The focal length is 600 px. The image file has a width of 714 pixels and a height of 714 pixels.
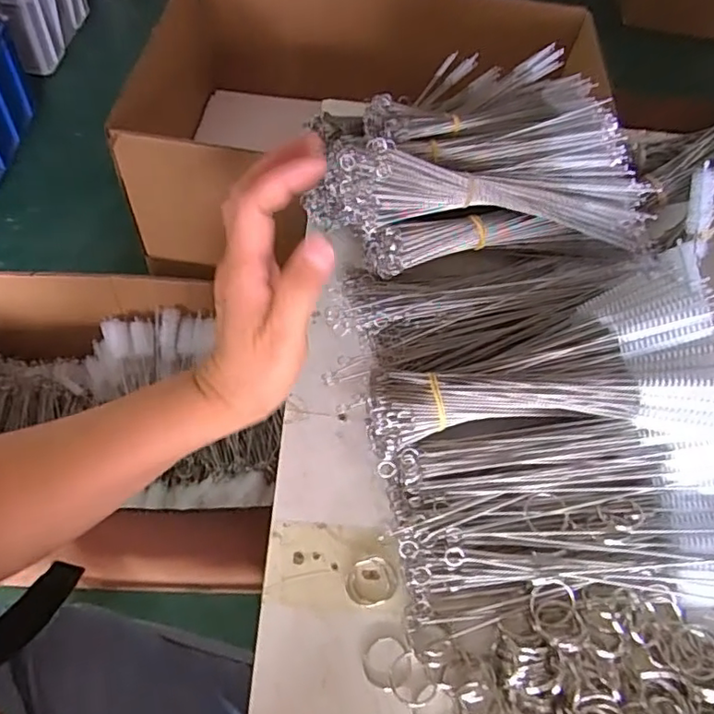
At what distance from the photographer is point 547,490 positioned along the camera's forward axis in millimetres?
345

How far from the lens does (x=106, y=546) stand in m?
0.718

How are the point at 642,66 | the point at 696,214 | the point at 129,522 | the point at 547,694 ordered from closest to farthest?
the point at 547,694 < the point at 696,214 < the point at 129,522 < the point at 642,66

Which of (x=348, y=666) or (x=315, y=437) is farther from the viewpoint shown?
(x=315, y=437)

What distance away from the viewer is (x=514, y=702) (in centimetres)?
28.8

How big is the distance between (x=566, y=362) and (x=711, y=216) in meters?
0.190

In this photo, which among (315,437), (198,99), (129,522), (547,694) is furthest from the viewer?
(198,99)

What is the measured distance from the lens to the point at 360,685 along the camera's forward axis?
30.3 centimetres

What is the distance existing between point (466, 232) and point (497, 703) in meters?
0.296

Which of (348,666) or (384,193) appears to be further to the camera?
(384,193)

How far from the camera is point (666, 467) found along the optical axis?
335 millimetres

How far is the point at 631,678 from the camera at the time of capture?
1.009 ft

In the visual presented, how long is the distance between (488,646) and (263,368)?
18.7 cm

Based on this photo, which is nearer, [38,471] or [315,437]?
[38,471]

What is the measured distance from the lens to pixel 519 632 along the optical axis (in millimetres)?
316

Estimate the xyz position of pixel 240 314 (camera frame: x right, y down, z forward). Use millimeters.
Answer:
(-59, -22, 302)

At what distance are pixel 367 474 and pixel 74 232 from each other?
130.3 cm

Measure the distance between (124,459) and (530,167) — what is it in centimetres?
33.0

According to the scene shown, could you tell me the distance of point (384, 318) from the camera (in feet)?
1.287

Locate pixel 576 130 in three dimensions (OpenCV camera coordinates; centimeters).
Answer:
(16.1, -16.6, 43.6)

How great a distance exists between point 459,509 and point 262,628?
0.125m

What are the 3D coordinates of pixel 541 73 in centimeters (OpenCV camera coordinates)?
(16.4, -25.1, 52.6)

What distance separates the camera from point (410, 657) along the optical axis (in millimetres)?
310
